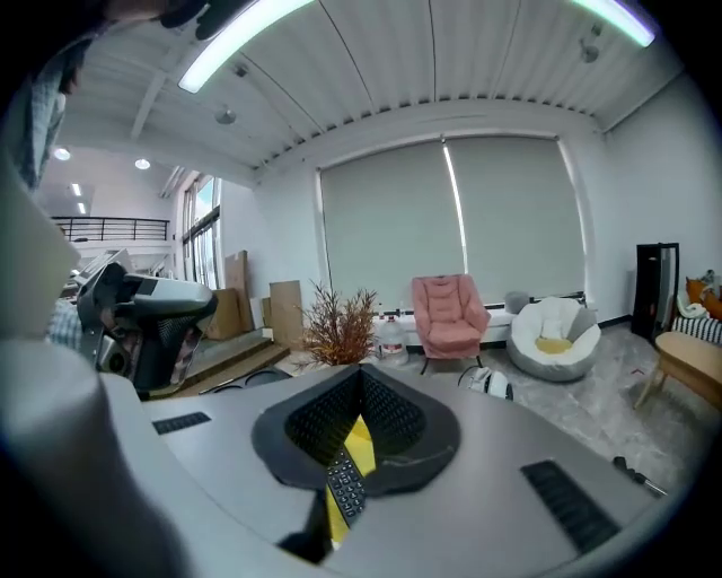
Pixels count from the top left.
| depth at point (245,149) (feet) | 5.7 |
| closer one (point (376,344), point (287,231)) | point (376,344) |
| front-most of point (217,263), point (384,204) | point (384,204) |
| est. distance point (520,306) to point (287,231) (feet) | 9.9 |
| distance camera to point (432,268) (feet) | 6.0 |
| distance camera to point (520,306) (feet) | 4.6 |
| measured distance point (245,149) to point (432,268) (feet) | 9.8 |
